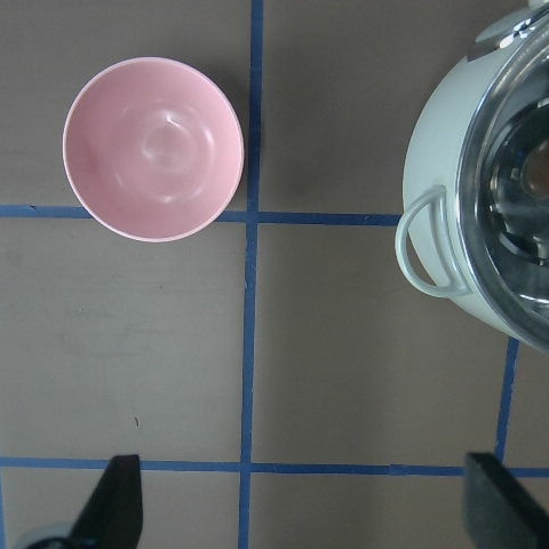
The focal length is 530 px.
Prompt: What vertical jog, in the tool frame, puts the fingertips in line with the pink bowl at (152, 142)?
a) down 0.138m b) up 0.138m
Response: b

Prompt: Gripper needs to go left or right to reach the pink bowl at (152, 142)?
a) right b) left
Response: b

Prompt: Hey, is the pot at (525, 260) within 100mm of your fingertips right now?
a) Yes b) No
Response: b

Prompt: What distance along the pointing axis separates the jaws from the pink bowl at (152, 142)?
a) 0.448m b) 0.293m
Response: b

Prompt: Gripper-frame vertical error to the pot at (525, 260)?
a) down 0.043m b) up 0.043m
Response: b

